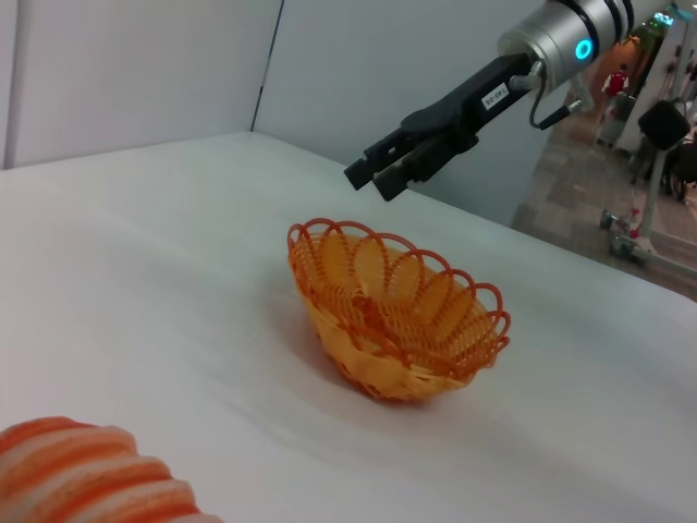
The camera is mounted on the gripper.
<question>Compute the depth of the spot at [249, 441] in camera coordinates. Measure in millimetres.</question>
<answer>Approximately 306 mm.</answer>
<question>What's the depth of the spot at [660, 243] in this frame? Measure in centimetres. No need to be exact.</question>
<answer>Roughly 336 cm.</answer>
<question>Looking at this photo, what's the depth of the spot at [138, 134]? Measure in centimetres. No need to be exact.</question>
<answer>The spot at [138, 134] sits about 65 cm away.</answer>
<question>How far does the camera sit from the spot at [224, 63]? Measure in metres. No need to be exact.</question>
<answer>0.74 m, roughly.</answer>
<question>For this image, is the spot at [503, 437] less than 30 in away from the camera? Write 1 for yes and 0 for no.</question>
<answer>1</answer>
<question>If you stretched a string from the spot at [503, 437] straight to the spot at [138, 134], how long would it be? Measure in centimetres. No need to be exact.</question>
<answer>Approximately 46 cm.</answer>
